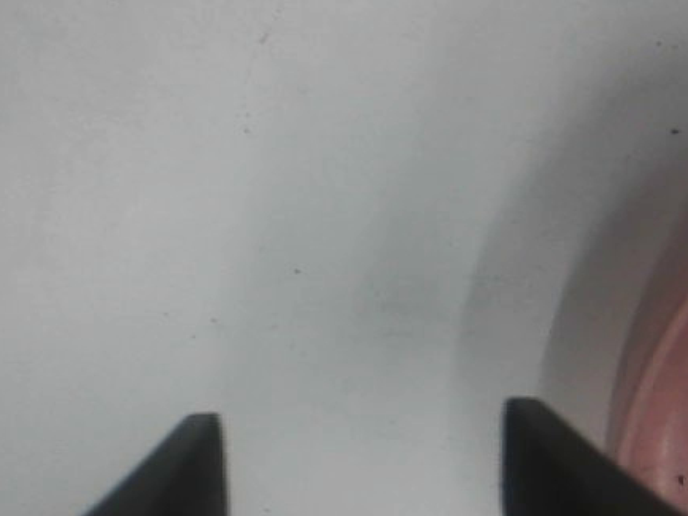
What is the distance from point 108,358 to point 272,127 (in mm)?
70

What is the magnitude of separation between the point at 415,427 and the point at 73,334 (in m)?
0.089

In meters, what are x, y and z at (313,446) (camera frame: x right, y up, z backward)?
(-0.008, -0.048, -0.204)

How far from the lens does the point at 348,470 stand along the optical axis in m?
0.205

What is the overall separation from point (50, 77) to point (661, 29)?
14.2 centimetres

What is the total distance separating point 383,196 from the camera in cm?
19.1

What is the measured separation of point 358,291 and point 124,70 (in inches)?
2.97

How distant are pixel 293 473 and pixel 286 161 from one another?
80mm

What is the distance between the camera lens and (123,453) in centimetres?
20.3

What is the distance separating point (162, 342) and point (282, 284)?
1.30 inches

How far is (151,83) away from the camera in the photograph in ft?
0.607

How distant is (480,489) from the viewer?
0.107 metres

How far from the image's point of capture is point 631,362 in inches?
7.91

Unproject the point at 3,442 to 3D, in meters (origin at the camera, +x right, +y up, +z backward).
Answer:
(-0.086, -0.046, -0.202)

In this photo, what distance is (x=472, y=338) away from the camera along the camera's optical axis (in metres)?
0.199

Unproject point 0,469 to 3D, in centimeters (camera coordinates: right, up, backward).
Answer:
(-8.7, -5.4, -20.3)

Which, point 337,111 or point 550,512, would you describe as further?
point 337,111

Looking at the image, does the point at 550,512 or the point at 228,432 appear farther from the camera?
the point at 228,432

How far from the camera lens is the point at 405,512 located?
20.8 centimetres

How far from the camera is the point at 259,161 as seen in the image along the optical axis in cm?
18.9

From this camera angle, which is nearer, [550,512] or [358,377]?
[550,512]
